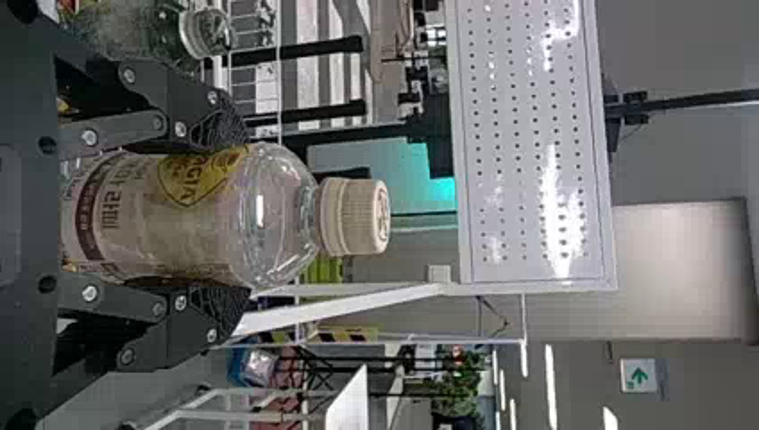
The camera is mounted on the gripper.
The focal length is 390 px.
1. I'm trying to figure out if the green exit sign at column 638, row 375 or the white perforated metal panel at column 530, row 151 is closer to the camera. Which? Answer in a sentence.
Comparing the green exit sign at column 638, row 375 with the white perforated metal panel at column 530, row 151, the nearer to the camera is the white perforated metal panel.
